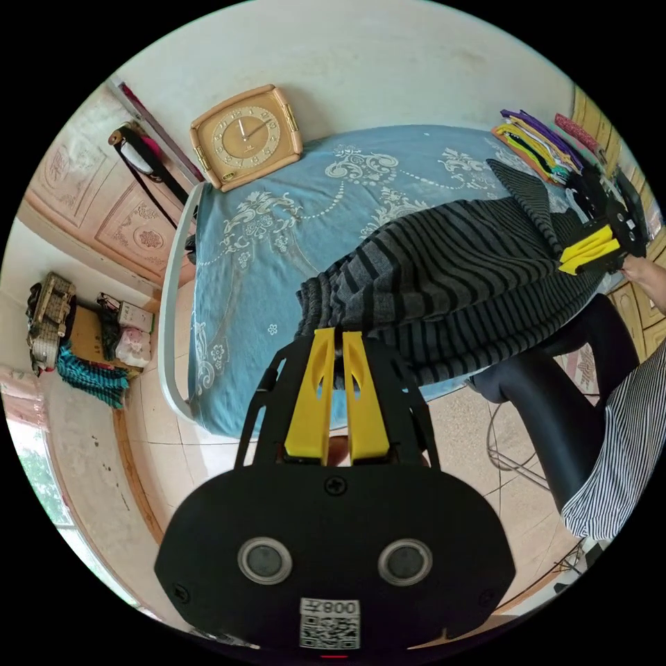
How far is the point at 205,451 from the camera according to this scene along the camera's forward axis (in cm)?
94.8

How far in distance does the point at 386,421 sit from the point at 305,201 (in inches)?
23.12

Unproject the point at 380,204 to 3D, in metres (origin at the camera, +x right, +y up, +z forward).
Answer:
(0.113, 0.341, 0.420)

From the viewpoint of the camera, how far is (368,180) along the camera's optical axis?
449 mm

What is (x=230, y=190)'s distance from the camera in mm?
561

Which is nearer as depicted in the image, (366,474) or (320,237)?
(366,474)

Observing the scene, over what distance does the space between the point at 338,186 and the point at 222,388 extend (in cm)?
60.7

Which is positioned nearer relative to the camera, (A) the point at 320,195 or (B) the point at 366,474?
(B) the point at 366,474

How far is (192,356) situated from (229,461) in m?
0.86

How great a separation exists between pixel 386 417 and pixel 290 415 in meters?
0.04

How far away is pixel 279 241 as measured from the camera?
0.44 metres

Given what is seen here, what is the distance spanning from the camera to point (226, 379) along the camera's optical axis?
0.38 meters

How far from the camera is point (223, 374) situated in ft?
1.26

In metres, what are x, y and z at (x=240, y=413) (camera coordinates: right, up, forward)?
(-0.197, -0.153, 0.359)

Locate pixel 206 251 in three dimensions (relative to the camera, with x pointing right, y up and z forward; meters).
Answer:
(-0.400, 0.271, 0.491)

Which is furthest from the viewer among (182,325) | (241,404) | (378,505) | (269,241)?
(182,325)

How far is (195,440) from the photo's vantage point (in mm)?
974

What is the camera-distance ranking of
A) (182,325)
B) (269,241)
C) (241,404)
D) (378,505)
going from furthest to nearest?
1. (182,325)
2. (269,241)
3. (241,404)
4. (378,505)

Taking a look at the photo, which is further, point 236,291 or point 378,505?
point 236,291

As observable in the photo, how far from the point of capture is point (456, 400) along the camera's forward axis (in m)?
0.78

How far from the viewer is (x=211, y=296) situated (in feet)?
1.46

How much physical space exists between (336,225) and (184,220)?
0.49 meters

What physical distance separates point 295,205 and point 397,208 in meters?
0.28
